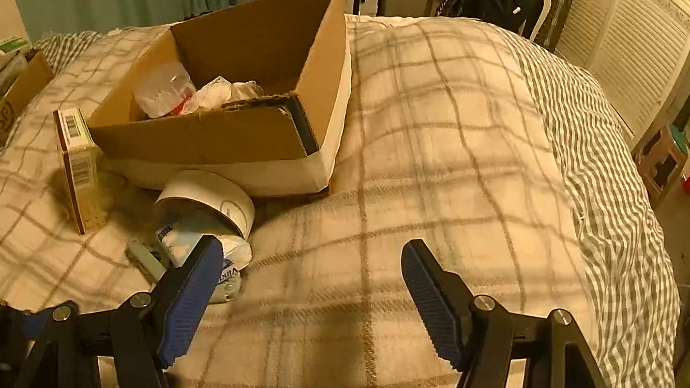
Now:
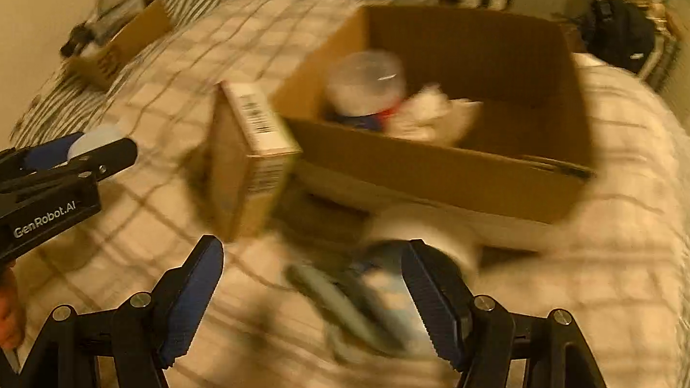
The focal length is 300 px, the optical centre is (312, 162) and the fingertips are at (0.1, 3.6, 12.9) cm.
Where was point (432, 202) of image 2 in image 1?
[199, 166]
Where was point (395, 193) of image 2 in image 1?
[174, 166]
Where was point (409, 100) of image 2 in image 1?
[196, 93]
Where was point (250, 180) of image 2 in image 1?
[70, 176]
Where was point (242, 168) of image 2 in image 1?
[66, 169]
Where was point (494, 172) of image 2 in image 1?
[220, 124]
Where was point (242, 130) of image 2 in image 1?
[62, 140]
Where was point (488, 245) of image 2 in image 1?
[255, 194]
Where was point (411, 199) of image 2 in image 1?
[185, 167]
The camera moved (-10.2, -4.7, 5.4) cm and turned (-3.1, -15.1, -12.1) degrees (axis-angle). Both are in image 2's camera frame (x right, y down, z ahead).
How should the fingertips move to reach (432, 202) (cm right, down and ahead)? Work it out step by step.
In image 1: (199, 166)
Lens distortion: too large to triangulate
Depth by eye: about 17.3 cm
Right of the camera: about 7.4 cm
Down from the camera: about 2.5 cm
Offset = (right, down, depth) - fingertips = (7.4, 2.5, 17.3) - (0.1, 3.6, 12.9) = (7.3, -1.1, 4.4) cm
Between the fingers? no
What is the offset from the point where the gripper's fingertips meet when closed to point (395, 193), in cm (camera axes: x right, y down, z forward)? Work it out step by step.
In image 1: (174, 166)
Lens distortion: too large to triangulate
Depth by eye: about 18.7 cm
Right of the camera = (x - centre x) * depth / focal length = (395 - 312) * 18.7 / 300 = 5.2 cm
Down from the camera = (y - centre y) * depth / focal length = (193 - 162) * 18.7 / 300 = 1.9 cm
Offset = (right, down, depth) - fingertips = (5.2, 1.9, 18.7) - (0.1, 3.6, 12.9) = (5.1, -1.7, 5.8) cm
Between the fingers? no
